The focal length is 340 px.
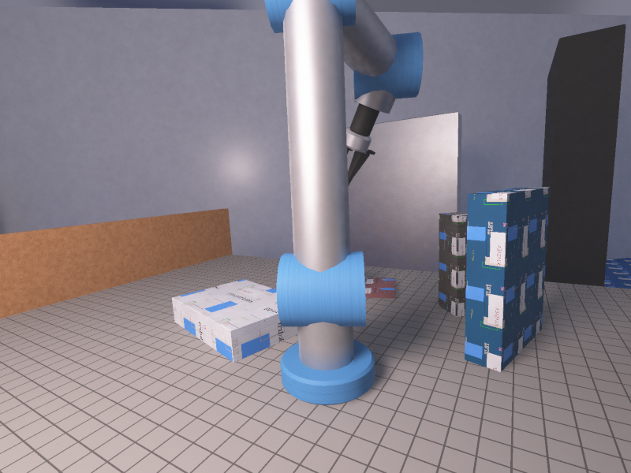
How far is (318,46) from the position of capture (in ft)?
1.42

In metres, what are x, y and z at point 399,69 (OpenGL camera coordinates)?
(0.146, 0.291, -0.585)

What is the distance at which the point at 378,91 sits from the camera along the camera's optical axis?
0.61m

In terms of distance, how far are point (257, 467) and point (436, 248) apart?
5.561ft

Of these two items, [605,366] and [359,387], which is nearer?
[359,387]

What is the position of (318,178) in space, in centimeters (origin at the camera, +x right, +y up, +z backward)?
(0.4, 7.7, -44.4)

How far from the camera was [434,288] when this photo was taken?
0.91m

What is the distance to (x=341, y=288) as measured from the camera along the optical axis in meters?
0.44

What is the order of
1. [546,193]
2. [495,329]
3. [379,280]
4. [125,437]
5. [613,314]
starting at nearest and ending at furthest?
[125,437], [495,329], [546,193], [613,314], [379,280]

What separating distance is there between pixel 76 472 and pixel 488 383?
0.52 metres

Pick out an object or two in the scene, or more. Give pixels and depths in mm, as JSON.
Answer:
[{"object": "box", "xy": [233, 318], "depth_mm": 620}]

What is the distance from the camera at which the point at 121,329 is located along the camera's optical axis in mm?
738

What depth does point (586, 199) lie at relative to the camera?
4.241ft

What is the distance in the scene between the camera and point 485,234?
0.49 meters

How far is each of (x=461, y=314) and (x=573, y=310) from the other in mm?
243

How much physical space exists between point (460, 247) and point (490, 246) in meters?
0.21

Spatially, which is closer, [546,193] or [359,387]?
[359,387]

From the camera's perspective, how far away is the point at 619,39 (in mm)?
1177
